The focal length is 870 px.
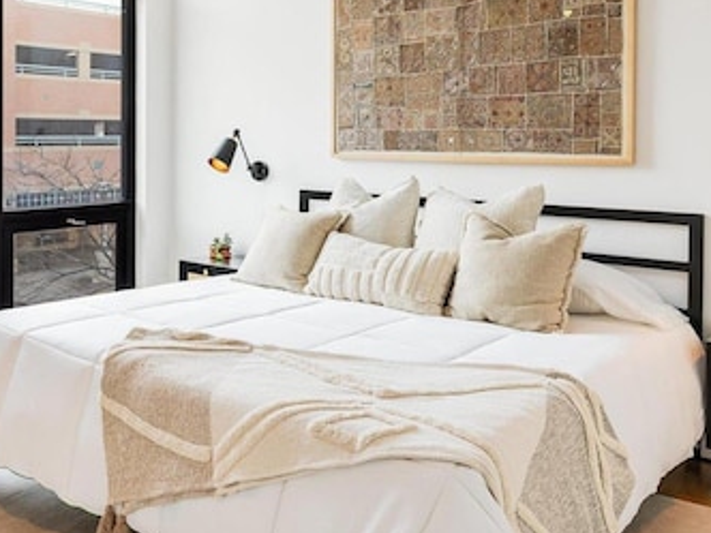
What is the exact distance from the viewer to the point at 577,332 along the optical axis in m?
3.07

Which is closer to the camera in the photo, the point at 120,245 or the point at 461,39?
the point at 461,39

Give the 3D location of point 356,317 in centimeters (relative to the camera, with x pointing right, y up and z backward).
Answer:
(0, -18, -314)

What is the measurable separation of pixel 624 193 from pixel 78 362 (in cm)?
224

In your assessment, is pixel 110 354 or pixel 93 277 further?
pixel 93 277

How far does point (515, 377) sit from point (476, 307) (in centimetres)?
79

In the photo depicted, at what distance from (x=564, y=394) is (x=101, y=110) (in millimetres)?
3422

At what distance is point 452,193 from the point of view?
375cm

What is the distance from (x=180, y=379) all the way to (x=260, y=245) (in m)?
1.58

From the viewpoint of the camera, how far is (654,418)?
9.14 ft

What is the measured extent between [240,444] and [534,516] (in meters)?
0.67

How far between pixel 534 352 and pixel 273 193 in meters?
2.20

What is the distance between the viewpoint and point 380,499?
1.85 meters

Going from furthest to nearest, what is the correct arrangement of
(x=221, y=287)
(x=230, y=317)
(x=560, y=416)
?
(x=221, y=287) > (x=230, y=317) > (x=560, y=416)

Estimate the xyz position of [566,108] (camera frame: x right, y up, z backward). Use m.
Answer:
(0.85, 0.65, -3.65)

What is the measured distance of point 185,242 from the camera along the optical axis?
5073mm

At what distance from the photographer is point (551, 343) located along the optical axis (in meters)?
2.86

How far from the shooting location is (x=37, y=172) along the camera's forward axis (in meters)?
4.53

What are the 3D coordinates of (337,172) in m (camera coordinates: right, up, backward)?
(-0.09, 0.47, -4.35)

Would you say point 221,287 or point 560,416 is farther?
point 221,287

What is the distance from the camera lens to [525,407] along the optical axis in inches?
84.8

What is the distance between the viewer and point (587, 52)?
358 centimetres

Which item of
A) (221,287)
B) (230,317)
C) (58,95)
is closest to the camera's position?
(230,317)
